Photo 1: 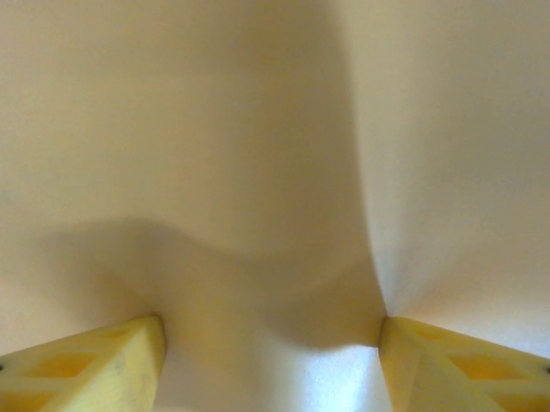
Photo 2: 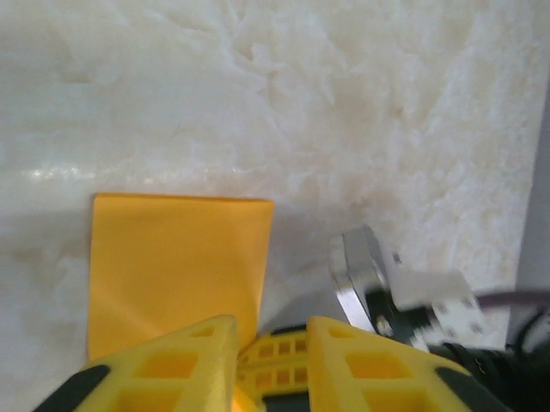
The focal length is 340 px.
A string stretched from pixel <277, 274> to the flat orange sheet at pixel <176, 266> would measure 0.07 metres.
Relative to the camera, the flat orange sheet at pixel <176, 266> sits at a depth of 0.18 metres.
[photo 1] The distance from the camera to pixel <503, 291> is 0.09 metres.
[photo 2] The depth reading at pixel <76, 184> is 0.15 metres.
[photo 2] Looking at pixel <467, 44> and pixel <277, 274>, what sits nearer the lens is pixel <277, 274>.
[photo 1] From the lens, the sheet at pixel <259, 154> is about 0.07 metres away.
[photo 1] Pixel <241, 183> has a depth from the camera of 0.07 metres.
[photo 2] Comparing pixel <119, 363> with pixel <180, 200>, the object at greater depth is pixel <180, 200>.
